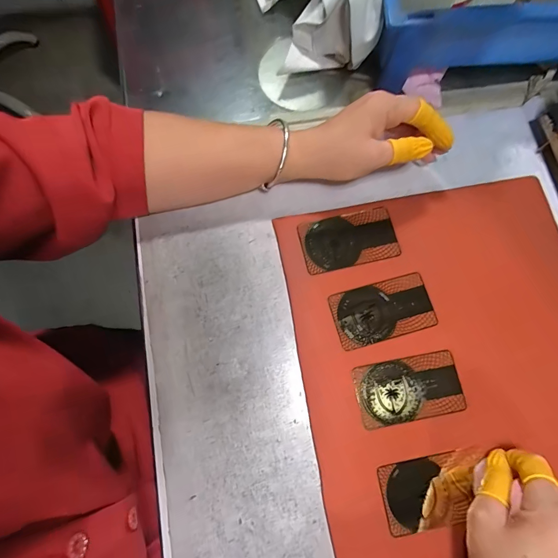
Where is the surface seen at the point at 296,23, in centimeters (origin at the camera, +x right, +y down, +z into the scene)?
(1.8, -26.1, 34.7)

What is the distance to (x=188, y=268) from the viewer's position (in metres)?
0.302

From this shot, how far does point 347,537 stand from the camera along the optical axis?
10.17 inches

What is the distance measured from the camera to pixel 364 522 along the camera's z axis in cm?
25.8

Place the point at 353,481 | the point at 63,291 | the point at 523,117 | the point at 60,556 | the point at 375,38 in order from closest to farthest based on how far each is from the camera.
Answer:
the point at 60,556 < the point at 353,481 < the point at 375,38 < the point at 523,117 < the point at 63,291

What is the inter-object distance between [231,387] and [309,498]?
10.3cm

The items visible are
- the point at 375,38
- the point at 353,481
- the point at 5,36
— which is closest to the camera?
the point at 353,481

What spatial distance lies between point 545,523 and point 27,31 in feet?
5.979

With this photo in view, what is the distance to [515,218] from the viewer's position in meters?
0.324

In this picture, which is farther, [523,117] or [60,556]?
[523,117]

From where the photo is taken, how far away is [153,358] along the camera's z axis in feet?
0.943

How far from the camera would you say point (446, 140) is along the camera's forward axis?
0.937 feet

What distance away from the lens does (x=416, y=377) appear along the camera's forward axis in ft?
0.919

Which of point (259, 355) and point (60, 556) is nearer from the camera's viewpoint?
point (60, 556)

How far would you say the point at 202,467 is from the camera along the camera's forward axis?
0.267m

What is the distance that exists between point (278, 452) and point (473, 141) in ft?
1.145

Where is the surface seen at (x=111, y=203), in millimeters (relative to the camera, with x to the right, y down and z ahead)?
(-131, -59, 267)

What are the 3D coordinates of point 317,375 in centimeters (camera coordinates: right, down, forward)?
(3.1, 7.9, 27.9)

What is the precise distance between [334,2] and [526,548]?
0.431 m

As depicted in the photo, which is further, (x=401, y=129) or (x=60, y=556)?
(x=401, y=129)

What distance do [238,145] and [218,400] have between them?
210 millimetres

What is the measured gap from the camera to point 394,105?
26.0cm

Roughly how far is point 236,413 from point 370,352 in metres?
0.121
